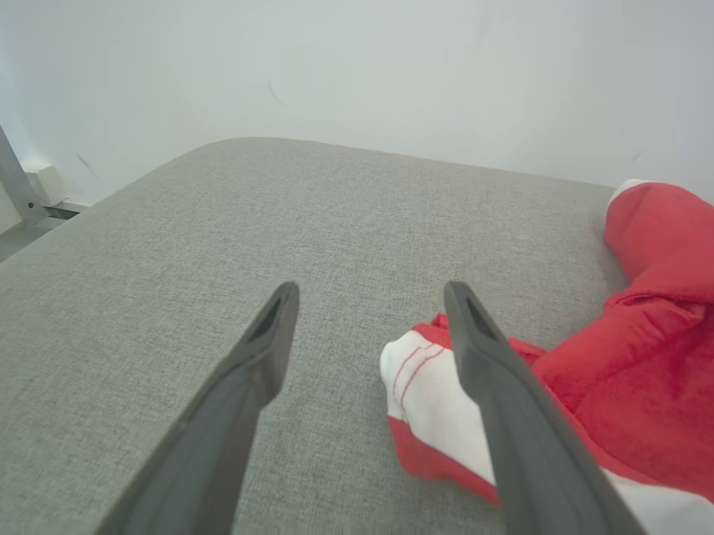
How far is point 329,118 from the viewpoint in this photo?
0.627m

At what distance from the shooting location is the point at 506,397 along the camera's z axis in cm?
7.2

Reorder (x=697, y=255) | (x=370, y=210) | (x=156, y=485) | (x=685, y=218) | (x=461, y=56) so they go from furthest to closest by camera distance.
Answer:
1. (x=461, y=56)
2. (x=370, y=210)
3. (x=685, y=218)
4. (x=697, y=255)
5. (x=156, y=485)

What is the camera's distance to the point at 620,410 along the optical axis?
15.7 centimetres

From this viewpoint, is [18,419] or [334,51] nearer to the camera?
[18,419]

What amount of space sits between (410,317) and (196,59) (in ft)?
2.103

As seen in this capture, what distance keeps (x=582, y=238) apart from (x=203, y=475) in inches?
12.56

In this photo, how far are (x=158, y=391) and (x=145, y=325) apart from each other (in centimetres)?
5.0

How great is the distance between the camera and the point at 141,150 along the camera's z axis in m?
0.761

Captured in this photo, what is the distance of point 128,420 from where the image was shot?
0.565 ft

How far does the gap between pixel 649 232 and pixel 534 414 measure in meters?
0.233

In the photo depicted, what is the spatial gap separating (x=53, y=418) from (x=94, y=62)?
2.522 feet

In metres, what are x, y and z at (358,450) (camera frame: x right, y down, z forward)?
(0.001, 0.085, 0.164)

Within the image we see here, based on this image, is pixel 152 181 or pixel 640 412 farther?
pixel 152 181

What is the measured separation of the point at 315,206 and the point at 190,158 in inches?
8.39

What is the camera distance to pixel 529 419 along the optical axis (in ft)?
0.218

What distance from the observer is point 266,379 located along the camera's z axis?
0.084 m

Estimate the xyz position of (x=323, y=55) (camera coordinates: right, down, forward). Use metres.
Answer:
(-0.053, -0.331, 0.578)

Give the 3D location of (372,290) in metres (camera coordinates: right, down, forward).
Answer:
(0.011, 0.016, 0.238)

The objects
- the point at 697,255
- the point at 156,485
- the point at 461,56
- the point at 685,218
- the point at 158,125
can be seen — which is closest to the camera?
the point at 156,485

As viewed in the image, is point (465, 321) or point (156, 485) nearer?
point (156, 485)

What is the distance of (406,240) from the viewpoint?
280 mm

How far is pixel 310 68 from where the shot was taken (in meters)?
0.593
